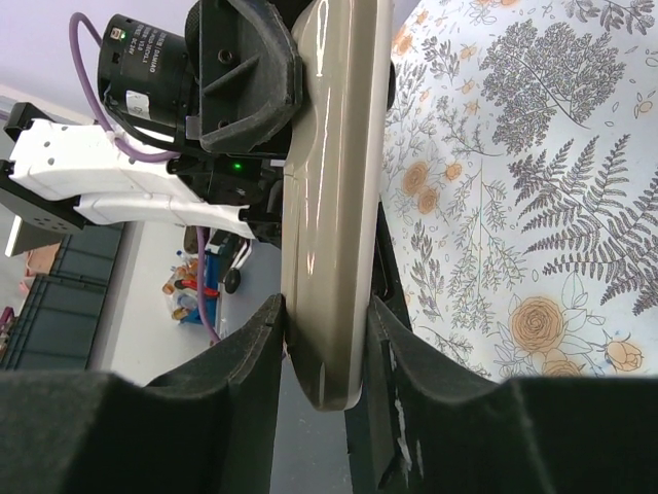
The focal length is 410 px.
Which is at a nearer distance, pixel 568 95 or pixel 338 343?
pixel 338 343

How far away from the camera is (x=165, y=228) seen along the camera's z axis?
257.0cm

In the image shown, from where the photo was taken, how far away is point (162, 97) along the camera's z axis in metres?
0.245

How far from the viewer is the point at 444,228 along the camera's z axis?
0.386 metres

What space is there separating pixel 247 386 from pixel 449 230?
330mm

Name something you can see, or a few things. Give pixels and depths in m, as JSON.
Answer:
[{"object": "remote", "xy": [331, 196], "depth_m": 0.110}]

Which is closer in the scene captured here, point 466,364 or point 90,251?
point 466,364

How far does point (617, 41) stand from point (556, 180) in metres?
0.106

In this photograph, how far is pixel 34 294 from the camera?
2.070 metres

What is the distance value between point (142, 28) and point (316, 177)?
0.199 metres

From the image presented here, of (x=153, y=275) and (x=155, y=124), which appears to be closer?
(x=155, y=124)

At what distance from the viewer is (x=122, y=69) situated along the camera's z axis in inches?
9.20

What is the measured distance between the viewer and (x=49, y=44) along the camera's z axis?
0.645m

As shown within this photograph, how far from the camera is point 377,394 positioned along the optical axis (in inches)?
4.47

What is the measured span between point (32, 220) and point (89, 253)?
2114 mm

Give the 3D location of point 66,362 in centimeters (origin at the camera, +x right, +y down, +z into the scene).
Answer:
(-133.9, 56.6, 203.5)

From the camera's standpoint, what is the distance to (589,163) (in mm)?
281

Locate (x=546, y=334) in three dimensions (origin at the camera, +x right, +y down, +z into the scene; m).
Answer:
(0.149, 0.057, 0.274)
